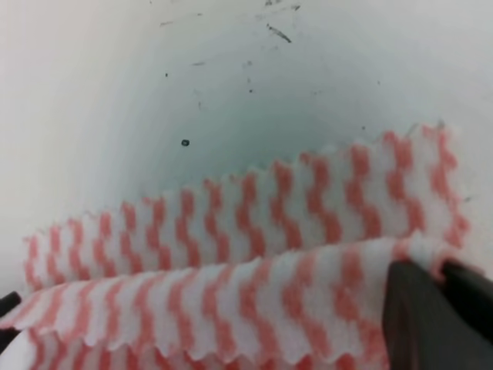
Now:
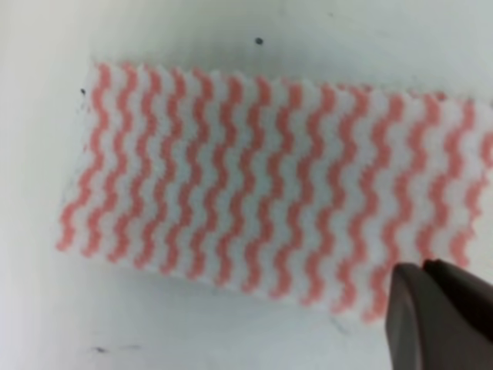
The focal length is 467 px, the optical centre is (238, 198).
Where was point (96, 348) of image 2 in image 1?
out of view
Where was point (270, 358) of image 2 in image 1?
out of view
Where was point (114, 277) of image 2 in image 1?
out of view
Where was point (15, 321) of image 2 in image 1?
out of view
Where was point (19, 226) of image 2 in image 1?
out of view
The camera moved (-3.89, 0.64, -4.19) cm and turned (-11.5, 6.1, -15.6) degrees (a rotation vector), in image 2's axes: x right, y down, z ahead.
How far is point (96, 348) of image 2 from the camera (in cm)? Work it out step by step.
Same point in image 1: out of view, so can't triangulate
Estimated depth ≈ 26.6 cm
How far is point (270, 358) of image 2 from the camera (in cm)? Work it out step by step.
Same point in image 1: out of view, so can't triangulate
Estimated depth ≈ 24.1 cm
